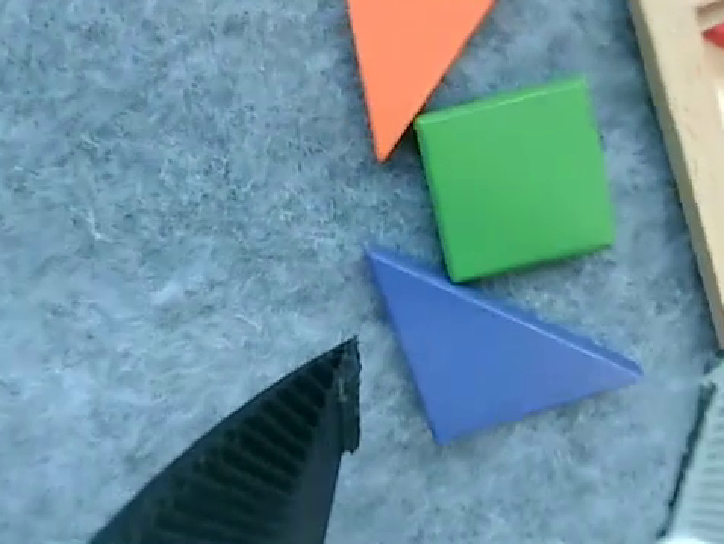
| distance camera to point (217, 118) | 144 millimetres |
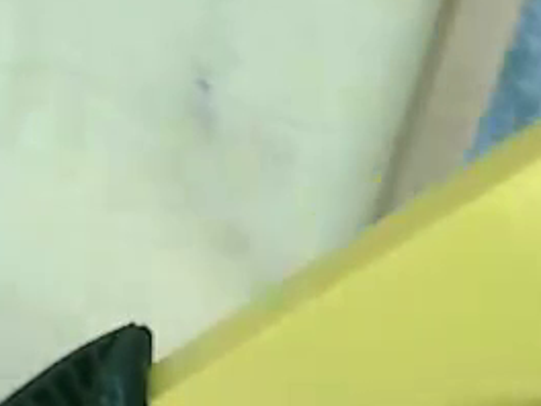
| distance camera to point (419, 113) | 143 millimetres |
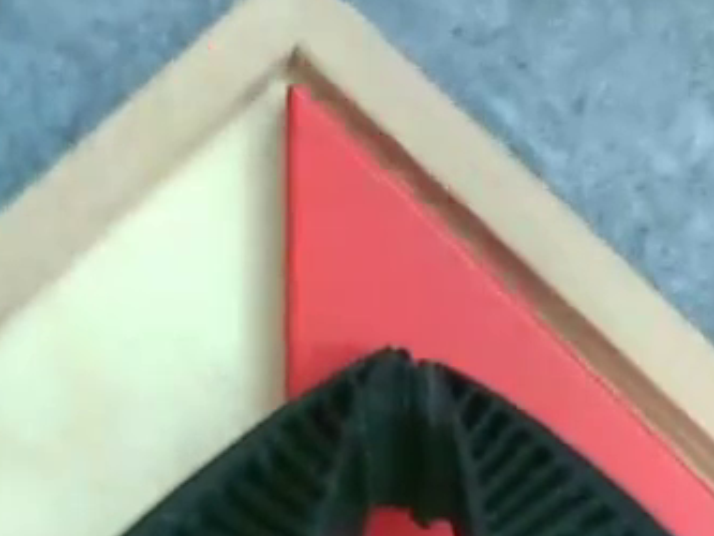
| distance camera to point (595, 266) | 127 millimetres |
